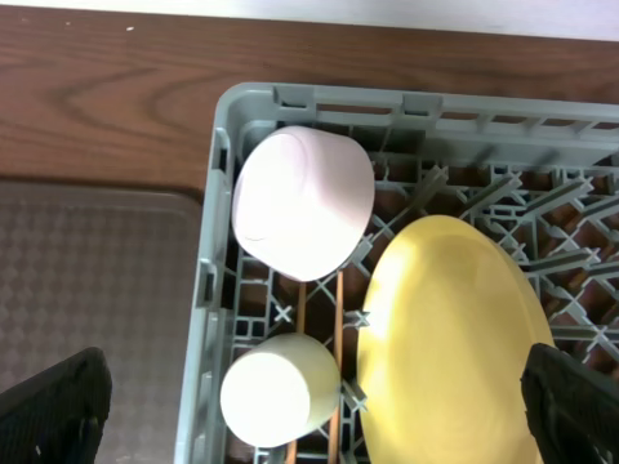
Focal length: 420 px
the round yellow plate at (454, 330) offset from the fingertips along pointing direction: 12.9 cm
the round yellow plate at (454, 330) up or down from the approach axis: down
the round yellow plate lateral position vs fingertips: right 8.6 cm
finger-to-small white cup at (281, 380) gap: 17.1 cm
